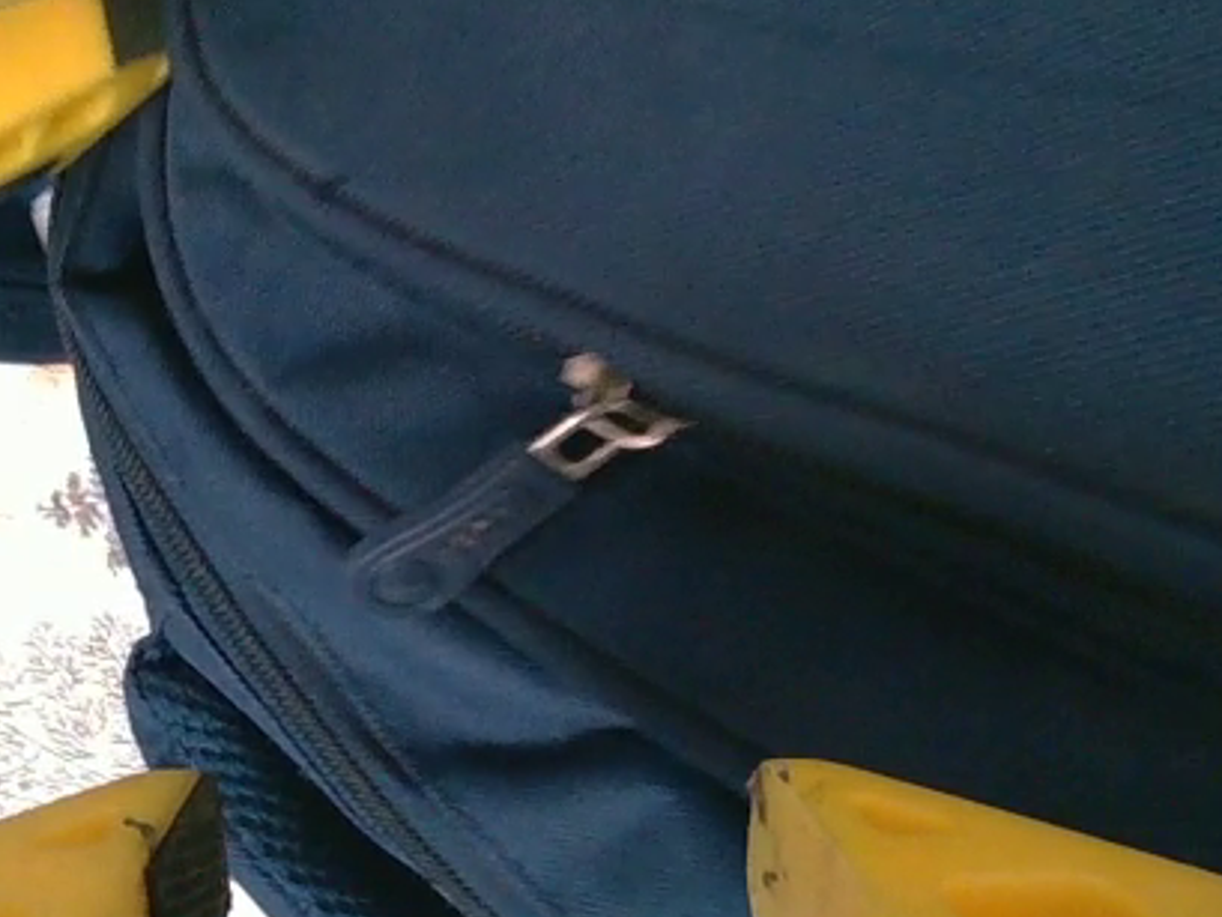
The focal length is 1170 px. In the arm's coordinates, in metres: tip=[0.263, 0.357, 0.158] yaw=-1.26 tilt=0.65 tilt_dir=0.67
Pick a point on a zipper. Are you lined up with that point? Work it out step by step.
Zipper: pixel (422, 557)
Where the gripper would land if it went straight down: (577, 743)
Error right in the picture ≈ -0.016 m
Error up in the picture ≈ 0.022 m
Picture right, in the arm's axes = (cos(yaw), sin(yaw)) = (cos(-1.26), sin(-1.26)) = (0.306, -0.952)
Picture up, in the arm's axes = (-sin(yaw), cos(yaw)) = (0.952, 0.306)
Move = error right · picture right + error up · picture up = -0.016 · (0.306, -0.952) + 0.022 · (0.952, 0.306) = (0.016, 0.022) m
Goal = tip + move = (0.263, 0.357) + (0.016, 0.022) = (0.279, 0.379) m
Distance to move = √(0.016² + 0.022²) = 0.027 m
Lined up (within 0.02 m)? 0.027 ≥ 0.02, so no
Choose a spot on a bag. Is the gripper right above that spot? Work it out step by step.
Bag: pixel (742, 264)
Where the gripper would land if it went straight down: (577, 743)
Error right in the picture ≈ 0.022 m
Error up in the picture ≈ 0.050 m
Picture right, in the arm's axes = (cos(yaw), sin(yaw)) = (cos(-1.26), sin(-1.26)) = (0.306, -0.952)
Picture up, in the arm's axes = (-sin(yaw), cos(yaw)) = (0.952, 0.306)
Move = error right · picture right + error up · picture up = 0.022 · (0.306, -0.952) + 0.050 · (0.952, 0.306) = (0.054, -0.006) m
Goal = tip + move = (0.263, 0.357) + (0.054, -0.006) = (0.317, 0.351) m
Distance to move = √(0.054² + (-0.006)²) = 0.054 m
Lined up (within 0.02 m)? 0.054 ≥ 0.02, so no
